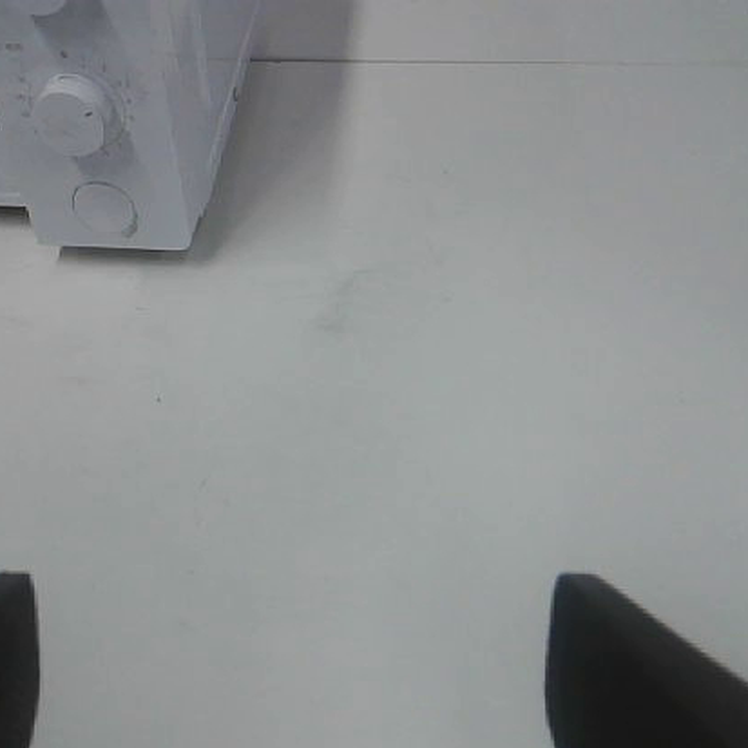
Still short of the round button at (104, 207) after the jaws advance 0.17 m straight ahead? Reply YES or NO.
YES

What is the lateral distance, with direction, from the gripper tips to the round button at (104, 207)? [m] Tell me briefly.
That's 0.098 m to the left.

